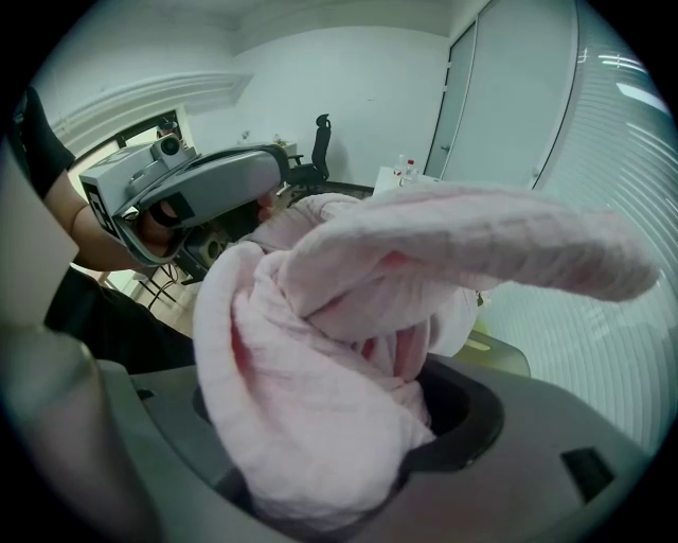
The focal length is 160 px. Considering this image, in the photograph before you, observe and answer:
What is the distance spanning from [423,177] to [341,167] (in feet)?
5.178

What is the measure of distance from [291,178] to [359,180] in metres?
1.083

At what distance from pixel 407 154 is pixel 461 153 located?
1.251m

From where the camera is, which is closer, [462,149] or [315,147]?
[462,149]

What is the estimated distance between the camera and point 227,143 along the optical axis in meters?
1.901

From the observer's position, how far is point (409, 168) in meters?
0.733

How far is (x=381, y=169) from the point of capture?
47.87 inches

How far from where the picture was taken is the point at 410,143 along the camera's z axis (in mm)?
1742

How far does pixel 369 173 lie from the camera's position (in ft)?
7.355

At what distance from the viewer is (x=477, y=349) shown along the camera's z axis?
39.9 centimetres

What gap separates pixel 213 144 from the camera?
1.931 metres

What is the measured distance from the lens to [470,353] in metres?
0.393

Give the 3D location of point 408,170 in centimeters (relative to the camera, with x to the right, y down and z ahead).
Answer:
(36.7, -56.1, 74.6)

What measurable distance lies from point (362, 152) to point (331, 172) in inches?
23.93

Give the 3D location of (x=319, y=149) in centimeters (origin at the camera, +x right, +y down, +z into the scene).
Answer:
(-26.9, -161.0, 176.4)

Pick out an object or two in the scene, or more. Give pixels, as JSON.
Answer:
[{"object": "pink laundry", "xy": [317, 350]}]

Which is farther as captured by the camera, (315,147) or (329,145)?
(329,145)
